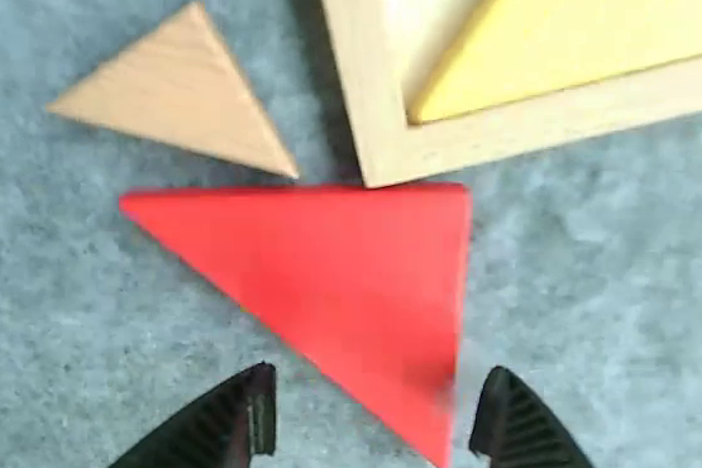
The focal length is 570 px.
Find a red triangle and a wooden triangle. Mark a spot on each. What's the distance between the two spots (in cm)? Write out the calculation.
Red triangle: pixel (339, 273), depth ~ 11.7 cm
Wooden triangle: pixel (181, 95), depth ~ 10.2 cm
Difference in the image plane ~ 4.3 cm
Depth difference = 11.7 - 10.2 = 1.5 cm
Straight-line distance = sqrt(difference in the image plane**2 + depth difference**2) = sqrt(4.3**2 + 1.5**2) = 4.6 cm
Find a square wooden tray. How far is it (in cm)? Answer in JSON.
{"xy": [529, 125], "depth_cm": 10.2}
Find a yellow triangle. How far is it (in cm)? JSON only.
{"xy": [579, 33], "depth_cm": 9.4}
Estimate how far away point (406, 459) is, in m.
0.148
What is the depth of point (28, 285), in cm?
13.0
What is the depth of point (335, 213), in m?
0.111
